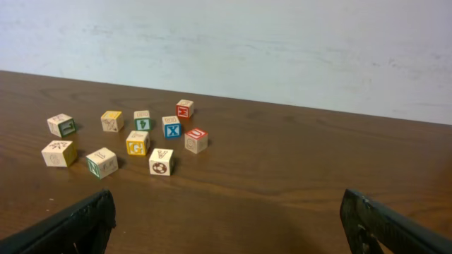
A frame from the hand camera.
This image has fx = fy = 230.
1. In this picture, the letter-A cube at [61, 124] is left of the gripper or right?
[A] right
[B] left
B
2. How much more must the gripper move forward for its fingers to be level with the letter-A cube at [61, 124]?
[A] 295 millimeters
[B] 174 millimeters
A
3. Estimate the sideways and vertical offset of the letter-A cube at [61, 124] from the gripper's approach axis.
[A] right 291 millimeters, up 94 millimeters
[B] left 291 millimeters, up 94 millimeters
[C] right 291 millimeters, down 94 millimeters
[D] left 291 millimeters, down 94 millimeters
D
